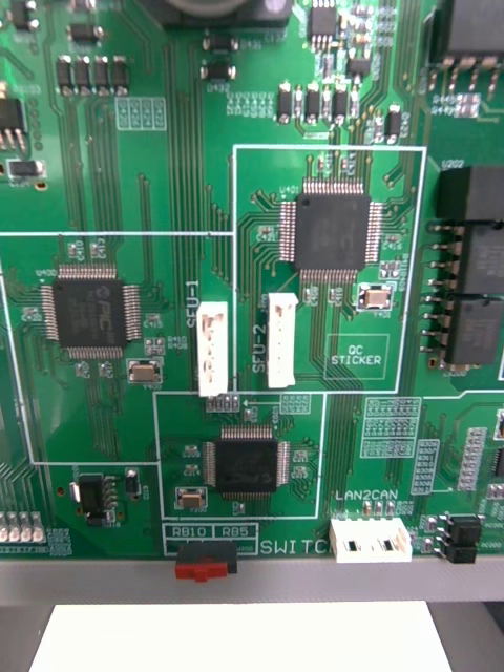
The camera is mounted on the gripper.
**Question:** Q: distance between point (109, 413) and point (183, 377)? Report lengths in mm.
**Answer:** 13mm

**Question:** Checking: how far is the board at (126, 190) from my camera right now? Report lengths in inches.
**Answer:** 2.1in

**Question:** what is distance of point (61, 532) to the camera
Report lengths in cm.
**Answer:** 7.1cm

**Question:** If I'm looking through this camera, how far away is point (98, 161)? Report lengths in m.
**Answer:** 0.053m

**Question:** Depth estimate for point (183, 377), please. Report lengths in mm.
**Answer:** 62mm

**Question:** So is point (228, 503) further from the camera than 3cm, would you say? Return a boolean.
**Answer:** True

